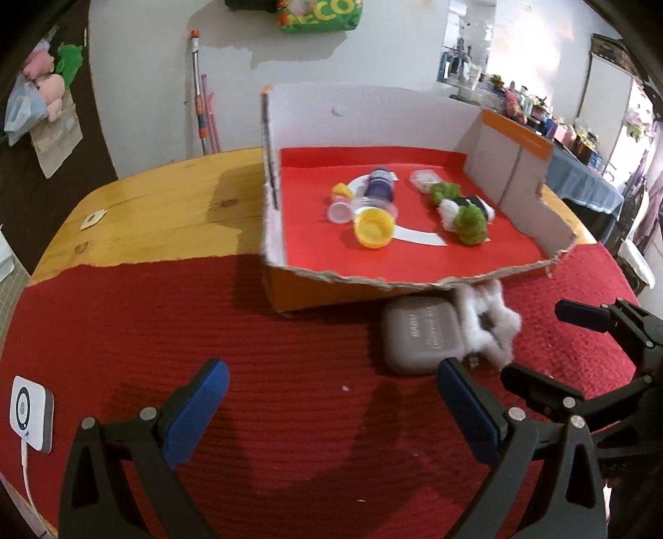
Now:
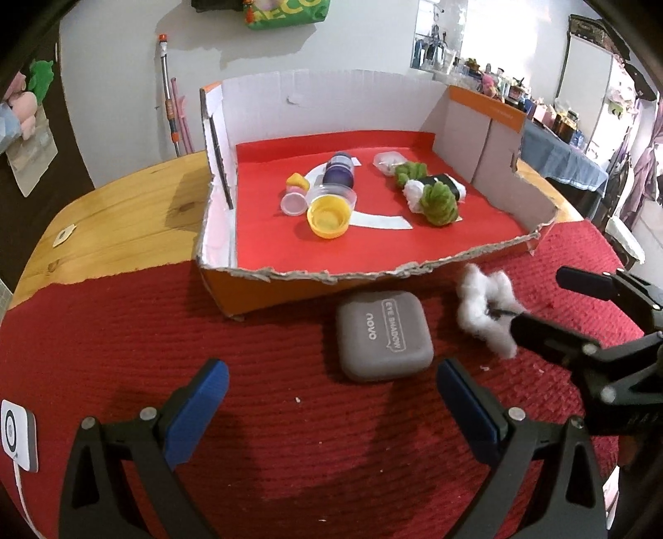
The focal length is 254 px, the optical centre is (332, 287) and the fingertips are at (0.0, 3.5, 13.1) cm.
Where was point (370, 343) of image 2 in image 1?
[413, 340]
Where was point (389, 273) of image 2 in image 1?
[434, 285]
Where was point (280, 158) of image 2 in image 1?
[323, 166]
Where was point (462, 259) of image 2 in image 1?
[492, 278]
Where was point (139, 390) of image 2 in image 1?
[179, 375]
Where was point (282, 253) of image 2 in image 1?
[330, 257]
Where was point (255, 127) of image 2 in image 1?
[300, 134]
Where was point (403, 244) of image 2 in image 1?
[439, 259]
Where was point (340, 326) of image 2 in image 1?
[385, 325]
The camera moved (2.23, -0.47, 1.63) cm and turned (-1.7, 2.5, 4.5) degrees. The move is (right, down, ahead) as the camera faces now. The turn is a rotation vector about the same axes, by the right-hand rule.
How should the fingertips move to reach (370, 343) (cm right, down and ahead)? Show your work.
In image 1: (413, 340)
Lens distortion: too large to triangulate
Depth ≈ 11.9 cm
Right of the camera = (x - centre x) * depth / focal length = (370 - 332) * 11.9 / 254 = 1.8 cm
Down from the camera = (y - centre y) * depth / focal length = (343 - 287) * 11.9 / 254 = 2.6 cm
Offset = (right, down, depth) - fingertips = (1.8, 2.6, 11.9) - (0.0, 3.5, 13.1) = (1.8, -0.9, -1.2) cm
Between the fingers? maybe
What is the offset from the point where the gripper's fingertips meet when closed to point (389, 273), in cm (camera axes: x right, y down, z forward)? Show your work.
In image 1: (434, 285)
Lens distortion: too large to triangulate
Depth ≈ 11.5 cm
Right of the camera = (x - centre x) * depth / focal length = (389 - 332) * 11.5 / 254 = 2.6 cm
Down from the camera = (y - centre y) * depth / focal length = (273 - 287) * 11.5 / 254 = -0.6 cm
Offset = (right, down, depth) - fingertips = (2.6, -0.6, 11.5) - (0.0, 3.5, 13.1) = (2.6, -4.1, -1.6) cm
Between the fingers? no
